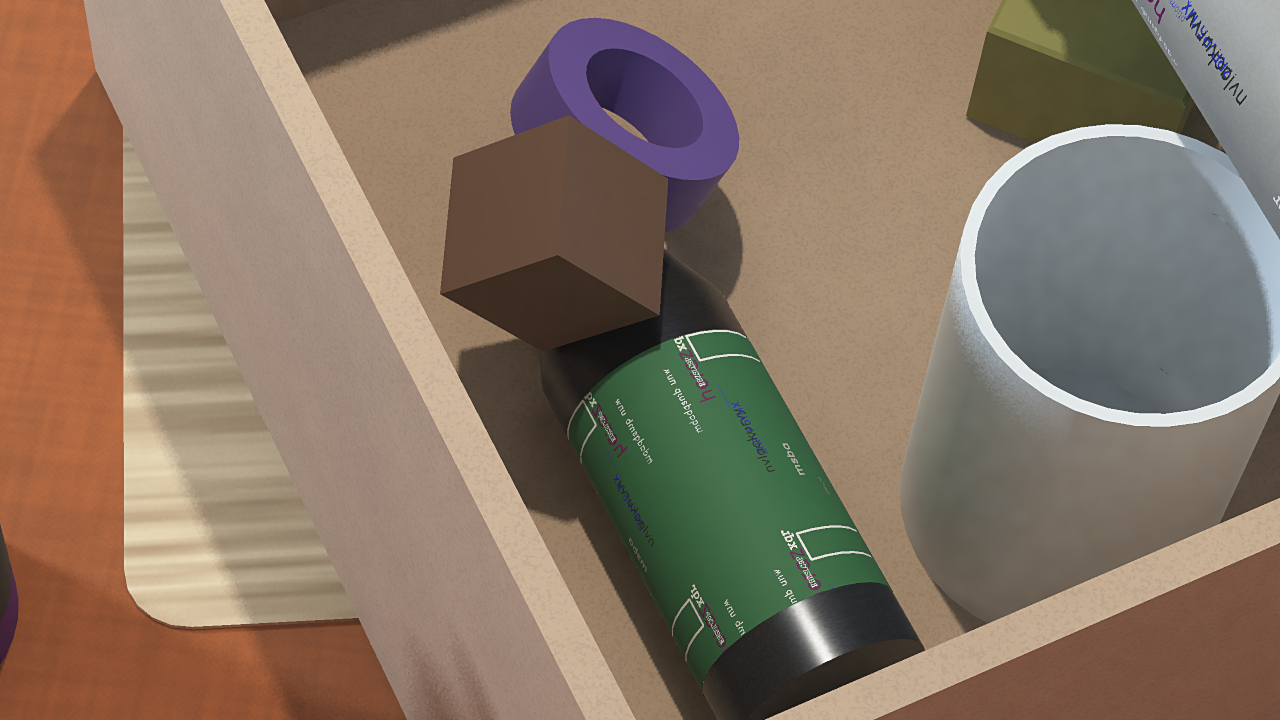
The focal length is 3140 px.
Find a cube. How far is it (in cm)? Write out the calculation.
Position in the image: (555, 235)
Opposite edges: (447, 226), (663, 240)
Size in the image = sqrt((663 - 447)^2 + (240 - 226)^2) = 216 px
Physical size: about 4.9 cm
Distance = focal length * physical size / size in the image = 3140 * 4.9 / 216 = 71.2 cm
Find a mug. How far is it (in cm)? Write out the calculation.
Position in the image: (1109, 321)
Opposite edges: (935, 339), (1264, 425)
Size in the image = sqrt((1264 - 935)^2 + (425 - 339)^2) = 340 px
Physical size: about 7.3 cm
Distance = focal length * physical size / size in the image = 3140 * 7.3 / 340 = 67.4 cm
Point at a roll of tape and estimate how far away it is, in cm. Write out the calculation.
Position in the image: (639, 97)
Opposite edges: (540, 55), (724, 174)
Size in the image = sqrt((724 - 540)^2 + (174 - 55)^2) = 219 px
Physical size: about 5.2 cm
Distance = focal length * physical size / size in the image = 3140 * 5.2 / 219 = 74.6 cm
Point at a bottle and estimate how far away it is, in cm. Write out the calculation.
Position in the image: (724, 506)
Opposite edges: (624, 545), (807, 442)
Size in the image = sqrt((807 - 624)^2 + (545 - 442)^2) = 210 px
Physical size: about 4.7 cm
Distance = focal length * physical size / size in the image = 3140 * 4.7 / 210 = 70.3 cm
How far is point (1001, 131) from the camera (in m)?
0.805
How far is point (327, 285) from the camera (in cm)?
61.3
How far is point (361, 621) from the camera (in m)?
0.728
